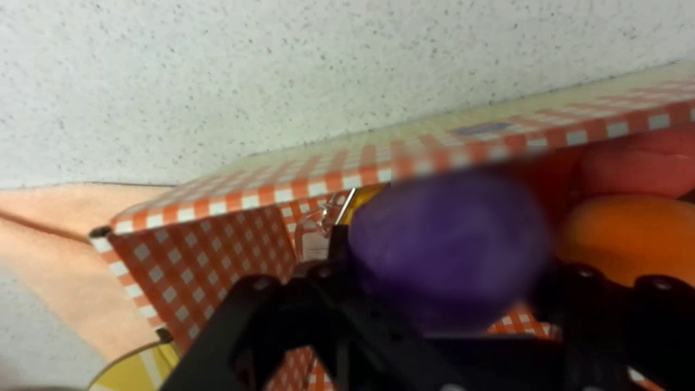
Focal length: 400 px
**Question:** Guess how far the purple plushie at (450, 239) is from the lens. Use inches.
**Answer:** 5.0 in

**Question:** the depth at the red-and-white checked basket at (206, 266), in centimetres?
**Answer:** 17.5 cm

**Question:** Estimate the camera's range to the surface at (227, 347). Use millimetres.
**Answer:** 90 mm

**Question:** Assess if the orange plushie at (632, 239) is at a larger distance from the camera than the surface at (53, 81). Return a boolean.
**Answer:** false

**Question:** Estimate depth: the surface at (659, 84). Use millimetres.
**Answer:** 144 mm

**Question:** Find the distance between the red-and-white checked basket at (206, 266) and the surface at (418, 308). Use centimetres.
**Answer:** 9.7 cm

